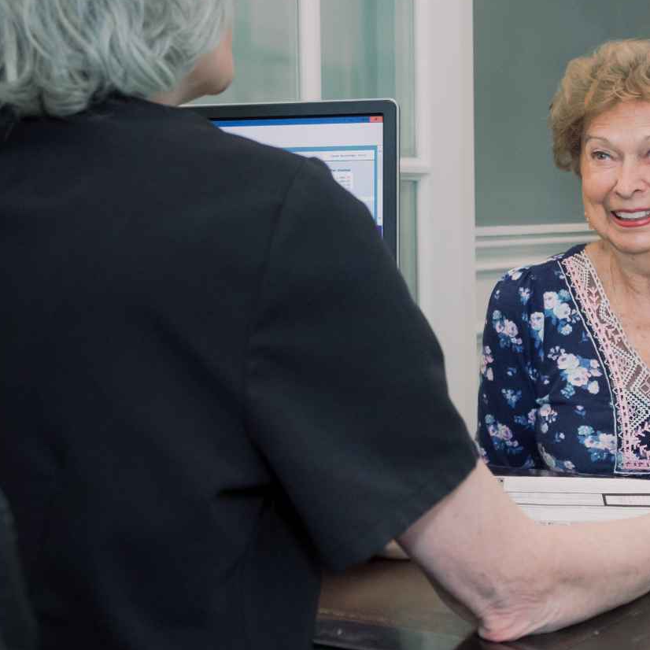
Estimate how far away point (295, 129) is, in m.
1.550
